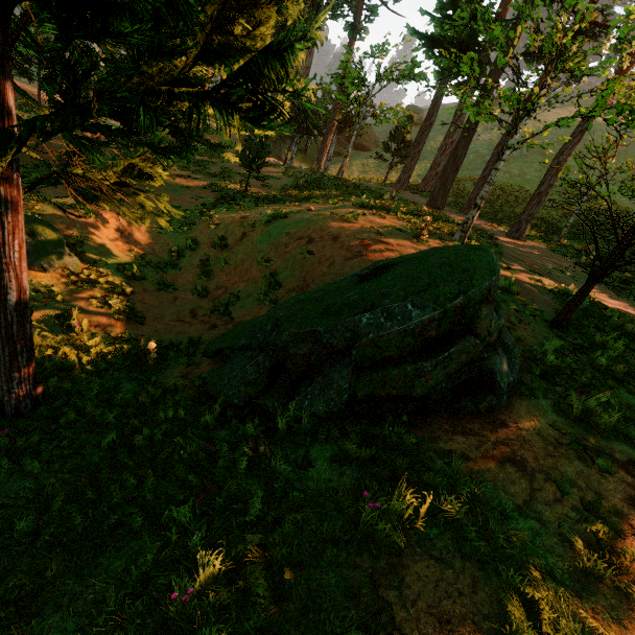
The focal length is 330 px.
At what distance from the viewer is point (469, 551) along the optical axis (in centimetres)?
329

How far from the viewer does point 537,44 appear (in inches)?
366

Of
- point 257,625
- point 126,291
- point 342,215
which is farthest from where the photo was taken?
point 342,215

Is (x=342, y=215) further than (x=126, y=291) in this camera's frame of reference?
Yes

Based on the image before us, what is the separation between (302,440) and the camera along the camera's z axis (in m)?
4.67

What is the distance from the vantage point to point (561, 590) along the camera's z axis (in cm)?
307

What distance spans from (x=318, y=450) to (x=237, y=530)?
135 cm

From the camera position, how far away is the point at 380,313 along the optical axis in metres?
4.32

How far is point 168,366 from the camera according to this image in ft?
26.1

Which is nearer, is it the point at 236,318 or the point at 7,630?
the point at 7,630

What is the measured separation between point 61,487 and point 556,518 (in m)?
6.17

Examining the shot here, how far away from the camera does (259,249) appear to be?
466 inches

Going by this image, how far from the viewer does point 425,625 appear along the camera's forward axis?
279 centimetres

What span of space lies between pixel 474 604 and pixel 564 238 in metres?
23.0

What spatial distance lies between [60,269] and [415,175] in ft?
119

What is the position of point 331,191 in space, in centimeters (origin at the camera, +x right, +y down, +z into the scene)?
(83, -754, 2017)

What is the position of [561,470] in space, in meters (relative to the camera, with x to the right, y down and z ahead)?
(3.04, 1.91, 4.16)

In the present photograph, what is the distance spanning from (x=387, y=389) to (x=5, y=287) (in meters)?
5.71

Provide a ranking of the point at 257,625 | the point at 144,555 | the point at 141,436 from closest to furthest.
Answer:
the point at 257,625 → the point at 144,555 → the point at 141,436

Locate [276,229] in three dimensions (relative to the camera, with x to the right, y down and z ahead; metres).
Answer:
(-1.49, -3.17, 12.04)

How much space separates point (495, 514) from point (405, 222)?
11148mm

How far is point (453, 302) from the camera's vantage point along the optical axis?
424 centimetres

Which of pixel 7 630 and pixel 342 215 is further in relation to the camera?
pixel 342 215
